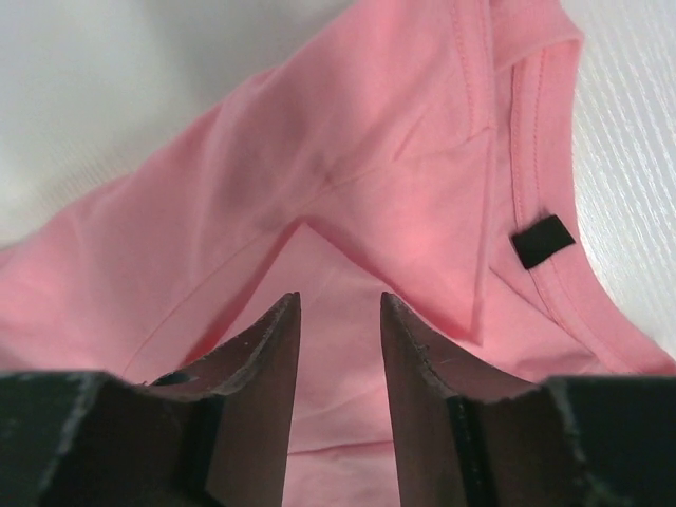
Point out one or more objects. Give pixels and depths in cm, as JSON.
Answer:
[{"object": "small dark collar label", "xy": [544, 241], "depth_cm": 16.8}]

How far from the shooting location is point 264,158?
0.550 ft

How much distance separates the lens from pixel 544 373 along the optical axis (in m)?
0.184

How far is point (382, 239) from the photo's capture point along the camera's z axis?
17.4 centimetres

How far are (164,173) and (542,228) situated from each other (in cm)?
15.9

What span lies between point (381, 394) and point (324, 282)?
6.4 centimetres

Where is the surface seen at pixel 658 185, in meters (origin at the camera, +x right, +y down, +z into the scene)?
(0.123, -0.028, 0.159)

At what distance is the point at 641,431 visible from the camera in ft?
0.102

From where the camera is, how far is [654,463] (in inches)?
1.17

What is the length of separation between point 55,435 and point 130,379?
0.194 meters

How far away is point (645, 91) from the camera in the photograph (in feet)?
0.491

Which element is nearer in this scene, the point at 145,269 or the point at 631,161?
the point at 631,161

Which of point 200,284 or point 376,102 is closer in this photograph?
point 376,102

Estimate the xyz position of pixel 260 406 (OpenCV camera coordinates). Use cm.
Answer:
(-1.6, 2.9, 7.9)

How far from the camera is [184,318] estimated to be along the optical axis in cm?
19.2

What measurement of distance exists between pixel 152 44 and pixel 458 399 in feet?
0.581

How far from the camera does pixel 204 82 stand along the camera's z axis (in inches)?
6.55

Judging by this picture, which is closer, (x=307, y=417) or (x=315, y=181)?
(x=315, y=181)
